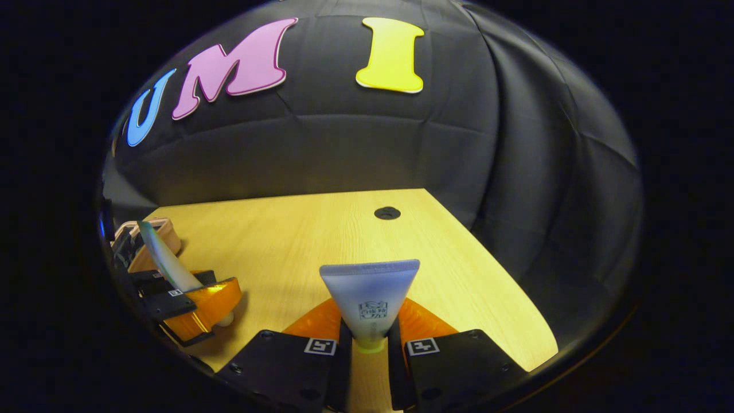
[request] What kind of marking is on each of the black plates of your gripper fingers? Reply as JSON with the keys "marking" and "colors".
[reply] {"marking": "square fiducial-style tag", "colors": ["black", "white"]}
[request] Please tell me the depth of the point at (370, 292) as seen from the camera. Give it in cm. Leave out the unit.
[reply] 7.9
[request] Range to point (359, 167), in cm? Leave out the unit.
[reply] 44.4
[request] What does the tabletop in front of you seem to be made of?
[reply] It seems to be made of light-colored wood or a wood-grain laminate.
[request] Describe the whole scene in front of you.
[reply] A pale tube is held upright between the black and orange fingers of my gripper, above a light wooden table. Another gripper-like device with orange and black parts is at the left, near a pale, elongated object. Behind the table hangs a dark cloth backdrop with colorful letters on it.
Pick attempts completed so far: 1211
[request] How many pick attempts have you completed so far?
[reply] I have completed 1211 pick attempts so far.
